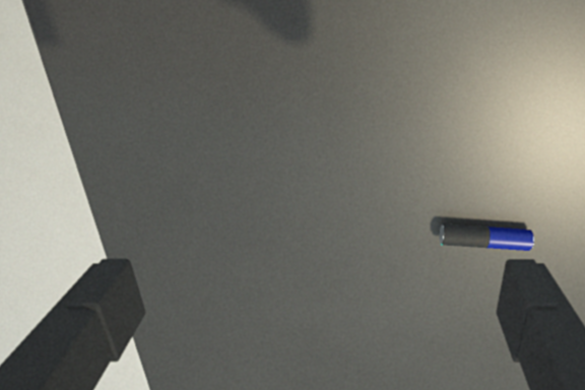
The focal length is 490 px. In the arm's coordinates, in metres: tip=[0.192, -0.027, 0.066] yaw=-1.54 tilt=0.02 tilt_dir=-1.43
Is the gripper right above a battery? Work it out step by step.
Battery: pixel (486, 237)
Spot straight below the gripper: (334, 126)
Gap right in the image ≈ 0.071 m
Gap up in the image ≈ -0.052 m
Image right, in the arm's axes = (cos(yaw), sin(yaw)) = (cos(-1.54), sin(-1.54)) = (0.031, -1.000)
Image up, in the arm's axes = (-sin(yaw), cos(yaw)) = (1.000, 0.031)
Move = gap right × image right + gap up × image up = 0.071 × (0.031, -1.000) + (-0.052) × (1.000, 0.031) = (-0.050, -0.073) m
New position = tip + move = (0.192, -0.027) + (-0.050, -0.073) = (0.142, -0.100) m
Length of the move = √((-0.050)² + (-0.073)²) = 0.088 m
Lined up (within 0.02 m)? 0.088 ≥ 0.02, so no
